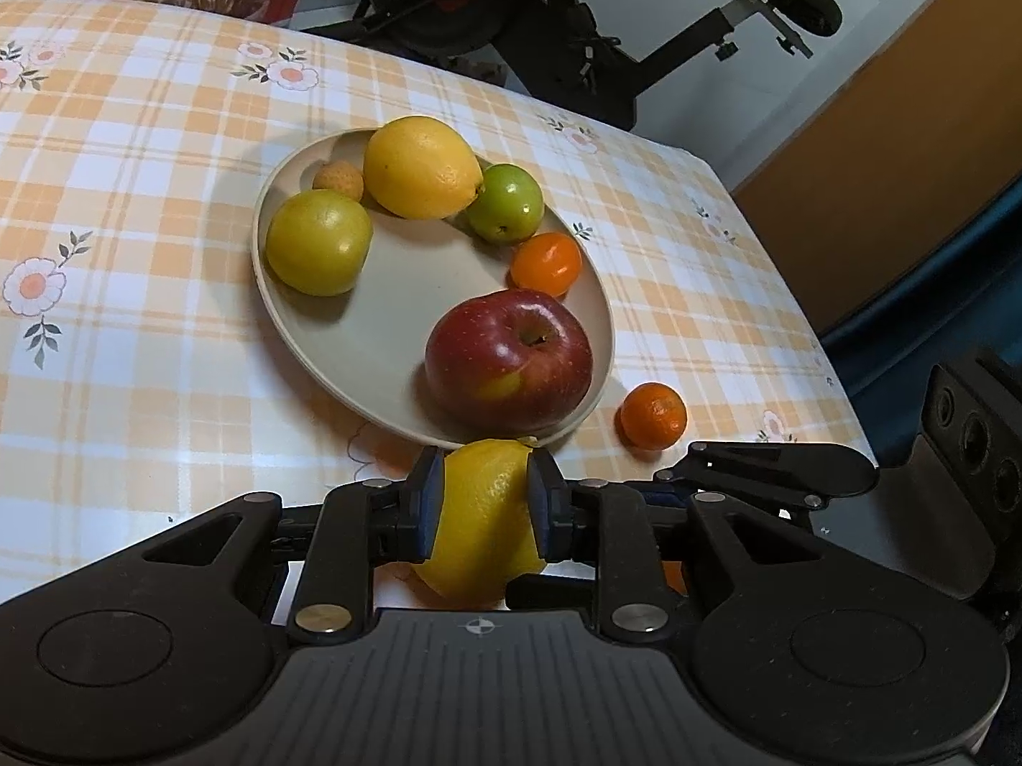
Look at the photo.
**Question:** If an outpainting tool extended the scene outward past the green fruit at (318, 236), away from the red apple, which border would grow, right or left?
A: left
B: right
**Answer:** A

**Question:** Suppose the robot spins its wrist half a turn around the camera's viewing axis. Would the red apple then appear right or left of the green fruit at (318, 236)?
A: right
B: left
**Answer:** B

